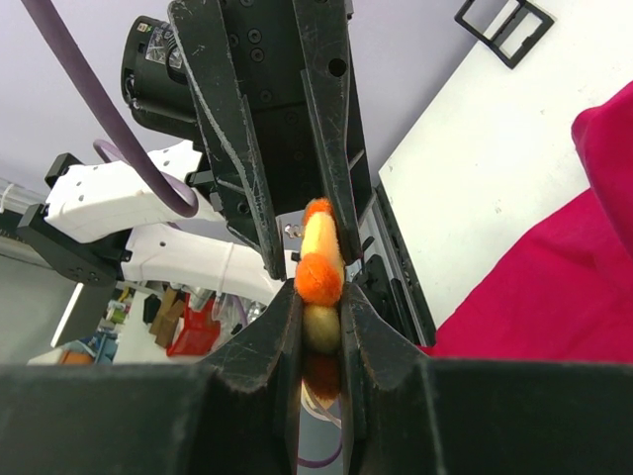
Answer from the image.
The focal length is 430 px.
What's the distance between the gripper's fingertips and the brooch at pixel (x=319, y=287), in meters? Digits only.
0.033
